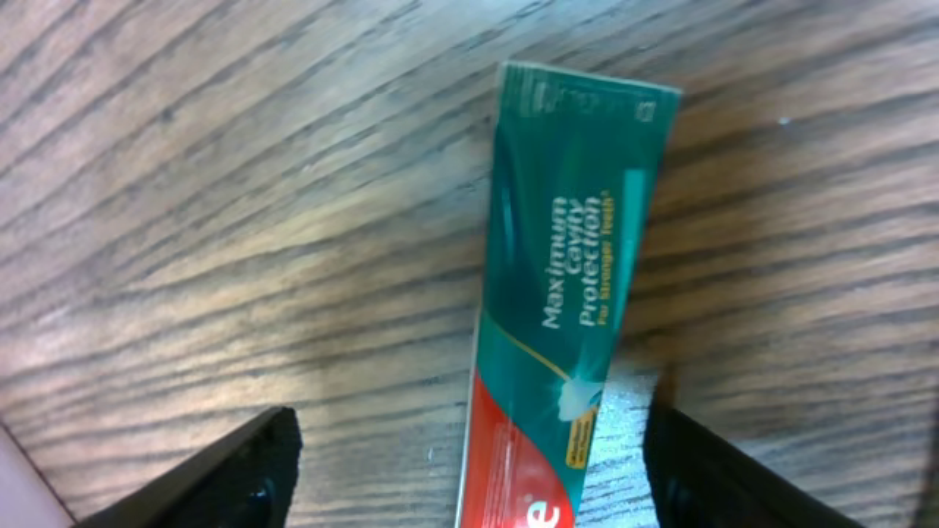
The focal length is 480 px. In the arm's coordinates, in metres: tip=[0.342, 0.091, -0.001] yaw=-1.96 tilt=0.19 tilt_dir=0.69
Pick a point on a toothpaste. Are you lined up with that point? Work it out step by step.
Toothpaste: at (584, 123)
Spot straight below the gripper: (464, 436)
Error right in the picture ≈ 0.017 m
Error up in the picture ≈ 0.060 m
Picture right, in the arm's axes = (cos(yaw), sin(yaw)) = (cos(-1.96), sin(-1.96)) = (-0.379, -0.925)
Picture up, in the arm's axes = (-sin(yaw), cos(yaw)) = (0.925, -0.379)
Move = error right * picture right + error up * picture up = 0.017 * (-0.379, -0.925) + 0.060 * (0.925, -0.379) = (0.049, -0.038) m
New position = tip + move = (0.342, 0.091) + (0.049, -0.038) = (0.391, 0.053) m
Distance to move = sqrt(0.049^2 + (-0.038)^2) = 0.062 m
Lined up (within 0.02 m)? 0.062 >= 0.02, so no
